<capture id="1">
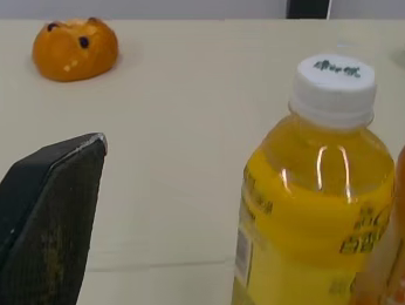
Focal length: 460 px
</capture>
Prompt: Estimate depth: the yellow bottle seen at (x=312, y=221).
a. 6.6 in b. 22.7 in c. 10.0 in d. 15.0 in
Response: a

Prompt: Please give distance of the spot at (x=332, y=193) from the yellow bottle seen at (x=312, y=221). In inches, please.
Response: 0.5 in

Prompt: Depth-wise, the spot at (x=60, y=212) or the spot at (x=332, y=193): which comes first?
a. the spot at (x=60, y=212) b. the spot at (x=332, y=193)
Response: a

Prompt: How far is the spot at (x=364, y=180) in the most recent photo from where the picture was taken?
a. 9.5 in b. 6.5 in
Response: b

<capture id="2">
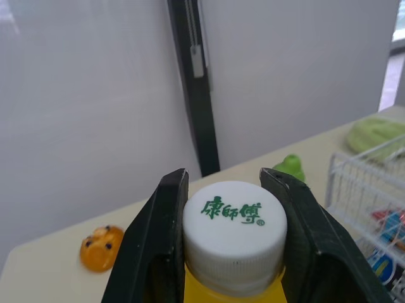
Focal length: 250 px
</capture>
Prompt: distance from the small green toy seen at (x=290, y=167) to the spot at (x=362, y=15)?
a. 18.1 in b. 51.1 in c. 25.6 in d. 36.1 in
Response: c

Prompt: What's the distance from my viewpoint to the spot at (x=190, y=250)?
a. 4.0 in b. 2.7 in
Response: b

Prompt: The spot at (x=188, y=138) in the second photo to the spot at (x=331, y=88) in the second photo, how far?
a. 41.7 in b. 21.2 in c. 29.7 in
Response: b

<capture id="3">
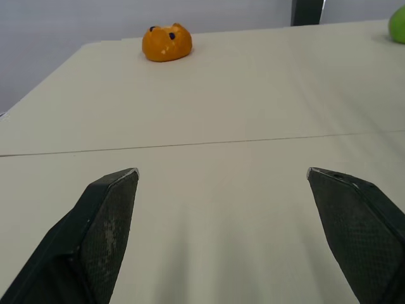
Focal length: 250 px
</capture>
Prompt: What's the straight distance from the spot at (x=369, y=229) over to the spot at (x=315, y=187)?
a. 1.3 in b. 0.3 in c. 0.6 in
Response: a

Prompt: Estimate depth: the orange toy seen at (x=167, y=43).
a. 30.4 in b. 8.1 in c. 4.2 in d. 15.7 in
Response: d

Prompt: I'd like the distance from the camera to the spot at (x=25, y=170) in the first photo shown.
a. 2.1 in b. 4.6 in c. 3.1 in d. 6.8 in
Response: c

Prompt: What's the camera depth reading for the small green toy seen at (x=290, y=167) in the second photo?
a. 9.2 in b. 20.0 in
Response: b

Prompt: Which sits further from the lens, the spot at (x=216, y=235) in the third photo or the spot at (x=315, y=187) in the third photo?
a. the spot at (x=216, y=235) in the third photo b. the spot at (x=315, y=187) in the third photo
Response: a

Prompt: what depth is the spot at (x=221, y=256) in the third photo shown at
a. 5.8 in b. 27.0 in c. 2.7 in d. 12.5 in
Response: a

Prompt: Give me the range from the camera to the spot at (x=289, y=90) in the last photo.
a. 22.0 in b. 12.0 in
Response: b

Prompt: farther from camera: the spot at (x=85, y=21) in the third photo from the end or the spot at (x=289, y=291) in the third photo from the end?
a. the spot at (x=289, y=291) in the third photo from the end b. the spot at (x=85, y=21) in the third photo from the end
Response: b

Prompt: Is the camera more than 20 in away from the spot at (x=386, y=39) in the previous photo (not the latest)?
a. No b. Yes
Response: b

